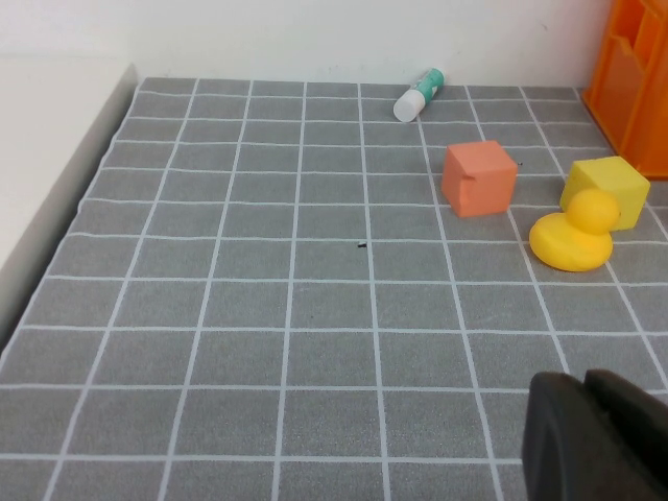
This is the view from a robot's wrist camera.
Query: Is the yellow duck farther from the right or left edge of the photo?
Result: left
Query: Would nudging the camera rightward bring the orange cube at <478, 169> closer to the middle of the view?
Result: yes
